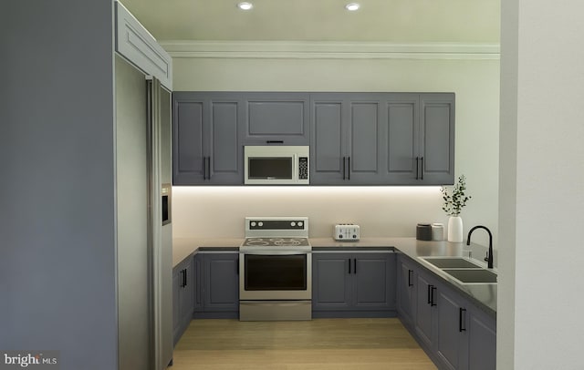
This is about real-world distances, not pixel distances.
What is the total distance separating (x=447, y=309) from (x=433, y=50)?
288 cm

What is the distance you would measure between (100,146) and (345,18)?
264 centimetres

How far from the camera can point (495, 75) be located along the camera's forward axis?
452 centimetres

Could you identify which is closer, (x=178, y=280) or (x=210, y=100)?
(x=178, y=280)

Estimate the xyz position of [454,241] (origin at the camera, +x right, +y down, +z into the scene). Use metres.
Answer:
(1.66, 0.58, 4.20)

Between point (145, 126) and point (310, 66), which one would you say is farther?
point (310, 66)

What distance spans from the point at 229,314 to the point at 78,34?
301 centimetres

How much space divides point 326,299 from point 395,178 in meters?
1.40

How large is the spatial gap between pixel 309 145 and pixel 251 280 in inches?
57.0

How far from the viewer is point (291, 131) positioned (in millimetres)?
4133

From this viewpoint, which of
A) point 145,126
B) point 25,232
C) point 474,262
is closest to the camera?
point 25,232

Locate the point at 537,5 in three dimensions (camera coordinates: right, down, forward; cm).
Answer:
(67, -49, 112)

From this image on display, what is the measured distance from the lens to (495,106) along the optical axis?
453 centimetres

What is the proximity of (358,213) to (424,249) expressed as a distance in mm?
926

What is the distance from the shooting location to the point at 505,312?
119 centimetres

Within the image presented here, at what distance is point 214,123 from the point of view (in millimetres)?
4109

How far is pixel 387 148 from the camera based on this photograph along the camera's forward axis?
4.17 meters

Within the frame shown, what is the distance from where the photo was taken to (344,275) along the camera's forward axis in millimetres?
4062

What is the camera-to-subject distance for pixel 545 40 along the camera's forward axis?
1.12 metres

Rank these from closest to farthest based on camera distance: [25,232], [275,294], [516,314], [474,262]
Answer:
1. [516,314]
2. [25,232]
3. [474,262]
4. [275,294]

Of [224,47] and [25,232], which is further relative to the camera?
[224,47]

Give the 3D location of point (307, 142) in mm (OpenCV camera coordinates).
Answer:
(160, -426, 4141)

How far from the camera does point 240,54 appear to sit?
14.4 ft
